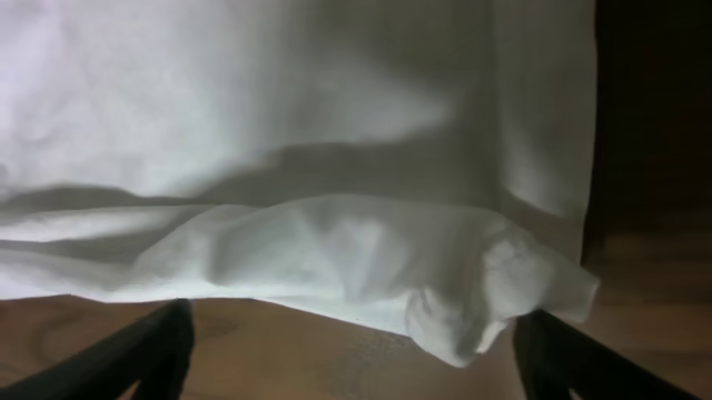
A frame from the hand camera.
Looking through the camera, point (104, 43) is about 11.2 centimeters away.
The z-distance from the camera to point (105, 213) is 14.5 centimeters.
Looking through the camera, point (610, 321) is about 10.2 centimeters away.
